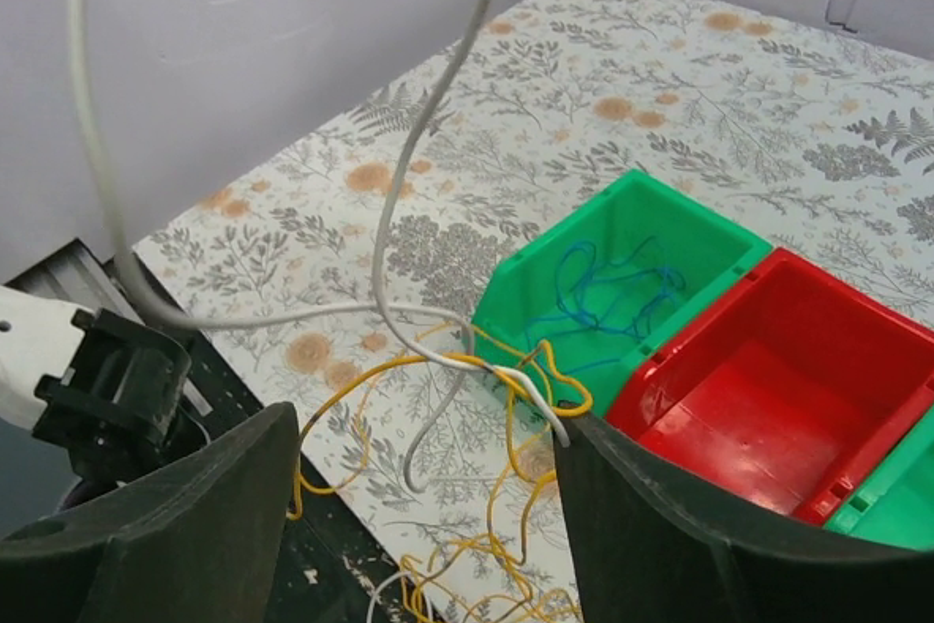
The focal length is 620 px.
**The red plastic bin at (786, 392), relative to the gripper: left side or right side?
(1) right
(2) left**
1

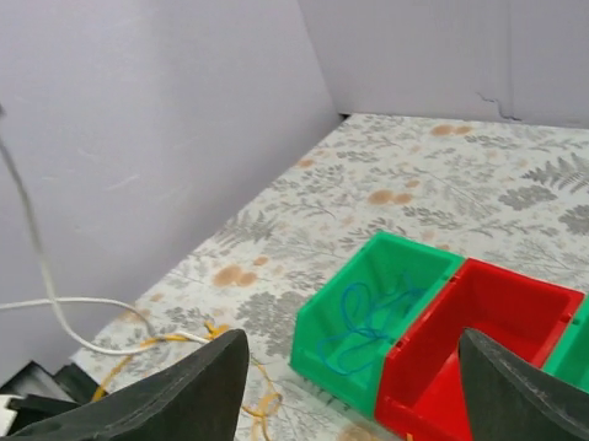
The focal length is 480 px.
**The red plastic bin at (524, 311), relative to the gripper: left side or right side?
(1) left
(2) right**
2

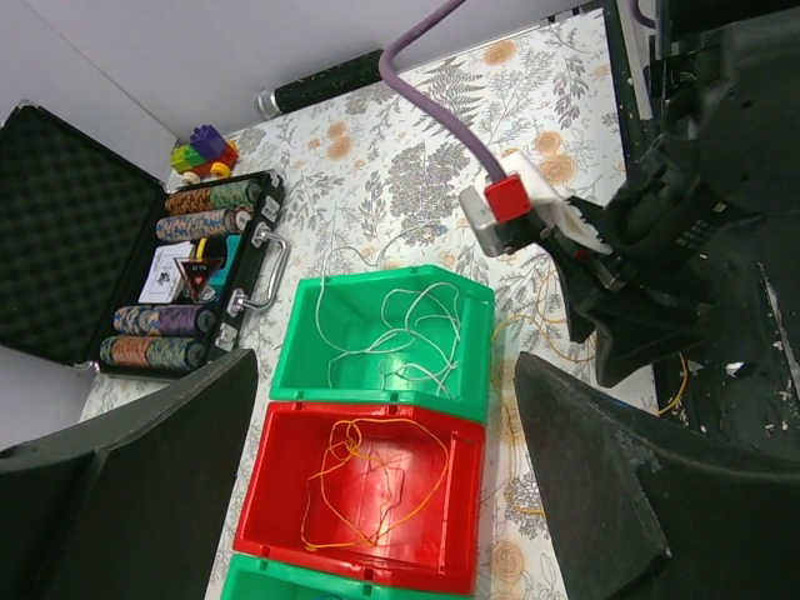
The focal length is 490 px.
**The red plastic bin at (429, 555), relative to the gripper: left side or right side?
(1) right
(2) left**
1

